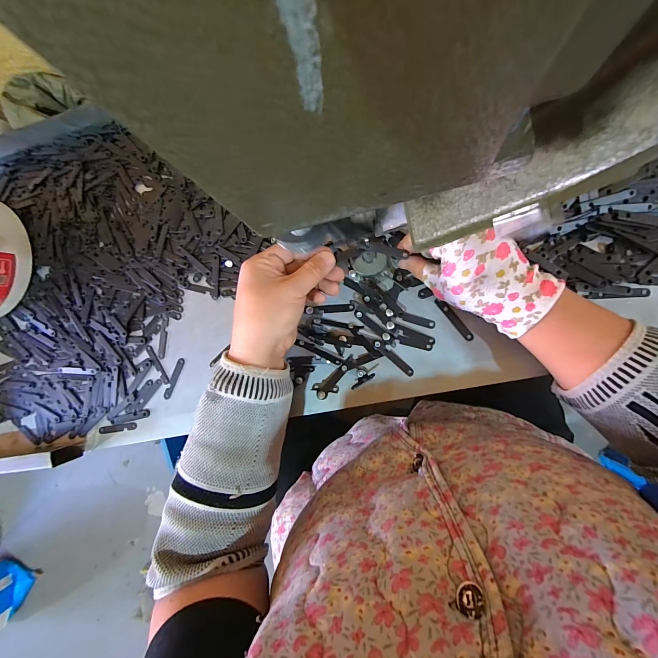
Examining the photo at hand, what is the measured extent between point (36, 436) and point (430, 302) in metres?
0.519

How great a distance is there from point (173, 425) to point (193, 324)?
0.411 feet

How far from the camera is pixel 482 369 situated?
330 mm

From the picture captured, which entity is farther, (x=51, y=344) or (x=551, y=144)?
(x=51, y=344)

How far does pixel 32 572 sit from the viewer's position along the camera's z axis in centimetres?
133.8

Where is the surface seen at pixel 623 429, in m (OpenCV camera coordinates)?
(0.231, 0.079, 0.255)

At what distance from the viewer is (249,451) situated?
276mm

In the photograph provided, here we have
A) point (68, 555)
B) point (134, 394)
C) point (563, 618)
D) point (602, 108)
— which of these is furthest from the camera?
point (68, 555)

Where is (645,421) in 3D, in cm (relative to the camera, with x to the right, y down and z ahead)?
(23.6, 6.9, 24.1)

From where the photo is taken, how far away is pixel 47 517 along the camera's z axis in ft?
4.557

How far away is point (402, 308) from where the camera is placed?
1.128 feet

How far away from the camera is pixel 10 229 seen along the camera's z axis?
0.400 metres

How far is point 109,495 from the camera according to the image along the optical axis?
4.391 ft

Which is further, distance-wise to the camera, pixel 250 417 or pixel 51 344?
pixel 51 344

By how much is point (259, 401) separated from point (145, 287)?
228mm

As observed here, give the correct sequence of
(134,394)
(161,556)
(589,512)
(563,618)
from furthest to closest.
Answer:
1. (134,394)
2. (161,556)
3. (589,512)
4. (563,618)

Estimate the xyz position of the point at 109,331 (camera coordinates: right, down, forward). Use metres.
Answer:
(-0.270, 0.004, 0.399)

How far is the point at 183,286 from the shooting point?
15.22 inches

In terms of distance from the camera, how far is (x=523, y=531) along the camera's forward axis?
7.79 inches

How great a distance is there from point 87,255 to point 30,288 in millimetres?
98

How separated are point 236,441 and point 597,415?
0.299 meters

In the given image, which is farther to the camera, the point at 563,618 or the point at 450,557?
the point at 450,557

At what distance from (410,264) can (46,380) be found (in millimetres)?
472
